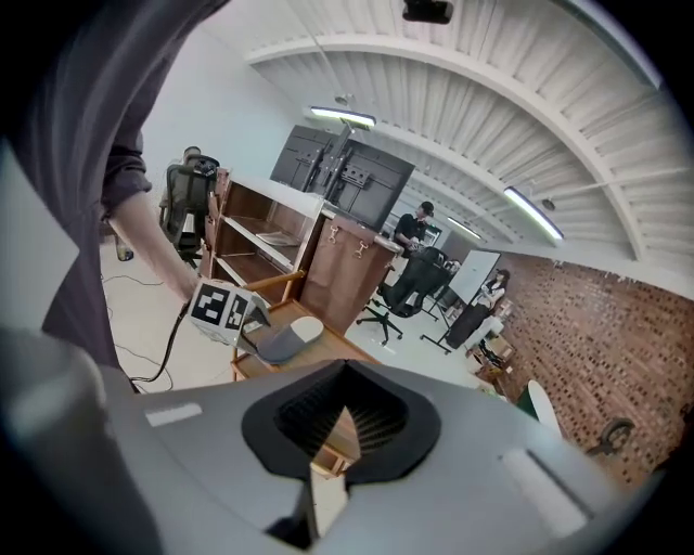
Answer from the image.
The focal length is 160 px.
> Estimate how far pixel (273,220) lies from pixel (397,136) in the physical scene. Measure in centimeters. Reply in plain English.
Estimated: 262.5 cm.
> Tell me how far into the scene the slipper sits, measured from the camera. Measure in centimeters. Reply in plain English.
That's 46.2 cm.
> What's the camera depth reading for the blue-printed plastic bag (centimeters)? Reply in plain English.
I don't see any blue-printed plastic bag in this image.
> In this picture, how far from the camera is pixel (341,220) (centimeters)? Reply in plain English.
The depth is 55.9 cm.
